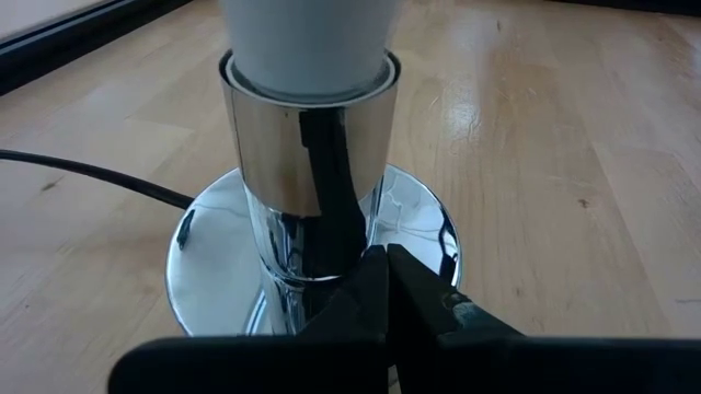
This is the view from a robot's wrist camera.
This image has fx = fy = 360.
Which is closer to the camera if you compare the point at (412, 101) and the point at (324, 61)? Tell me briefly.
Pretty sure it's the point at (324, 61).
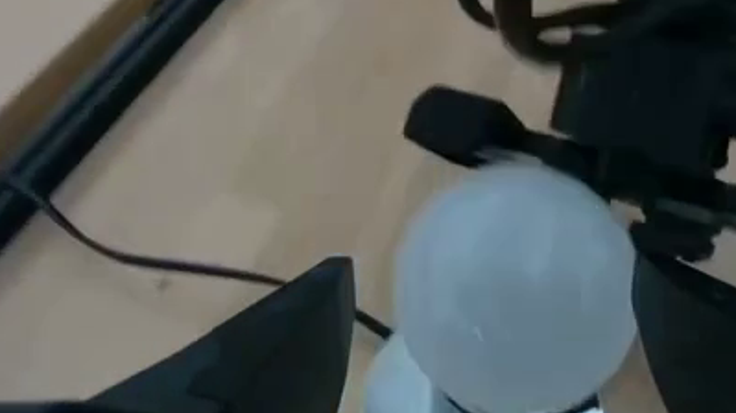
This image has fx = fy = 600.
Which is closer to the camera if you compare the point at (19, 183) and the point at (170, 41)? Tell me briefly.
Pretty sure it's the point at (19, 183).
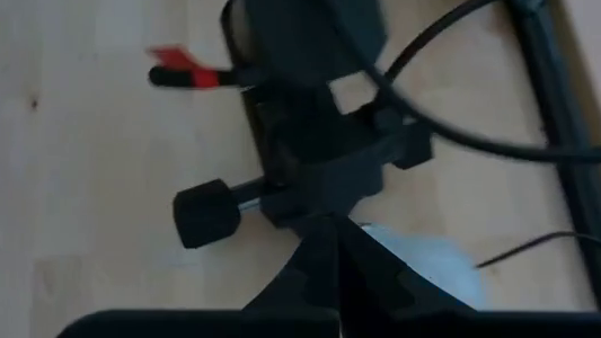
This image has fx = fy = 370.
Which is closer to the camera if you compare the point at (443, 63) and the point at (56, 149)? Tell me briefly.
Pretty sure it's the point at (56, 149).
